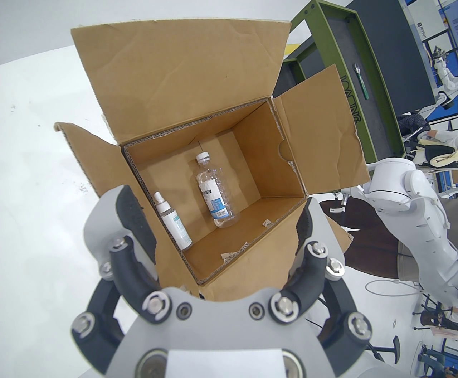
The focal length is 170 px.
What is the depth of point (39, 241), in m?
0.29
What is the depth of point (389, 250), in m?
0.59
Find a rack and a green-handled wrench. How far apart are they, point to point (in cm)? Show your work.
Rack: at (394, 54), depth ≈ 73.0 cm
Green-handled wrench: at (361, 82), depth ≈ 66.6 cm
Offset in the image plane ≈ 33.9 cm
Depth offset = 73.0 - 66.6 = 6.4 cm
Straight-line distance = sqrt(offset in the image plane^2 + depth offset^2) = sqrt(33.9^2 + 6.4^2) = 34.5 cm
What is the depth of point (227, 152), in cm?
47.5
